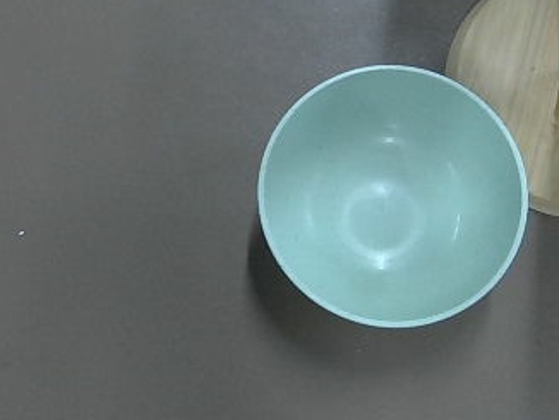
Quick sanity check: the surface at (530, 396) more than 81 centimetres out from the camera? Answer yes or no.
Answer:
no
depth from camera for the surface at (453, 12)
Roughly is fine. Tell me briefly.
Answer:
The camera is 48 centimetres from the surface at (453, 12).
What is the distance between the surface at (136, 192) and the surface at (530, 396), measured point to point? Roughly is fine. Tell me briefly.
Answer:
Somewhere around 25 centimetres.
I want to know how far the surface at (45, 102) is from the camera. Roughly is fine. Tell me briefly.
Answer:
It's about 47 centimetres away.
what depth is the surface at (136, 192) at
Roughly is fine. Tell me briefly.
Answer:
It's about 46 centimetres away.
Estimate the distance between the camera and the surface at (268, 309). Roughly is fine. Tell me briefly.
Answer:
Approximately 45 centimetres.
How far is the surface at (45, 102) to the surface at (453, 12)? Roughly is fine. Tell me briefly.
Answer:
The distance is about 25 centimetres.
